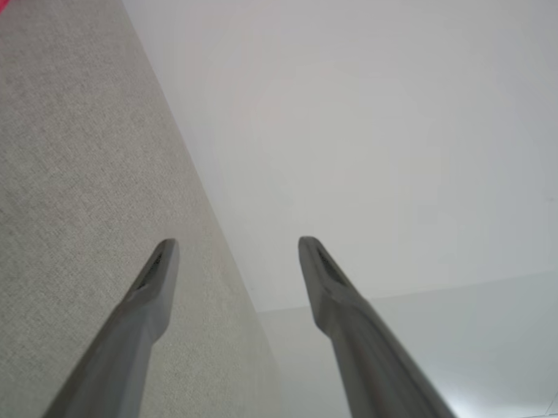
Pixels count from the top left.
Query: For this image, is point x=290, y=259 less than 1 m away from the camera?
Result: Yes
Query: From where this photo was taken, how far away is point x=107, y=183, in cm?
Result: Depth: 20.5 cm.
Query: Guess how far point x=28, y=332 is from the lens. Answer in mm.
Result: I'd say 133 mm.
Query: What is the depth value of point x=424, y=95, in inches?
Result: Its depth is about 21.3 in.
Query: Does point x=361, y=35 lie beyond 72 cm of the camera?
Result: No
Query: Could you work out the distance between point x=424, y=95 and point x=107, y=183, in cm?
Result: 53.1 cm or so.
